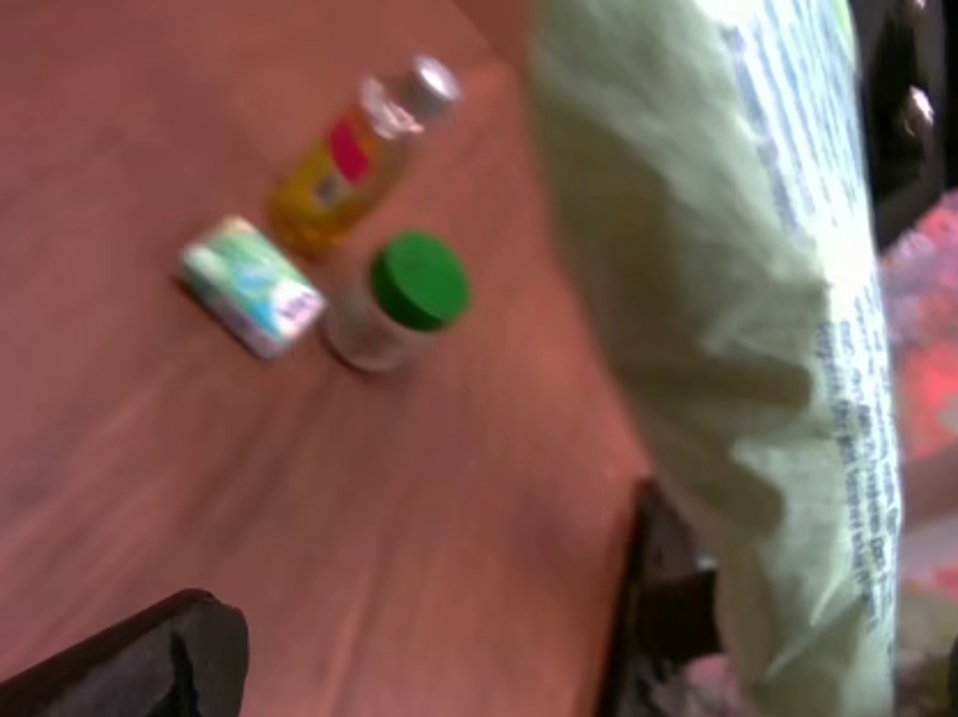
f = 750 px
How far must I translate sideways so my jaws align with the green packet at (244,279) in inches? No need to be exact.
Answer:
Left by 8 inches
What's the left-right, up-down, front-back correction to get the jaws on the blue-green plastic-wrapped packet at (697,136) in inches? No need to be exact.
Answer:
Right by 0 inches, then up by 2 inches, then forward by 1 inch
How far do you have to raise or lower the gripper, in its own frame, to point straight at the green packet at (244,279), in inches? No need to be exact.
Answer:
Down by 3 inches
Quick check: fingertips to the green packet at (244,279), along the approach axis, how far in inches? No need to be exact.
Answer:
14 inches
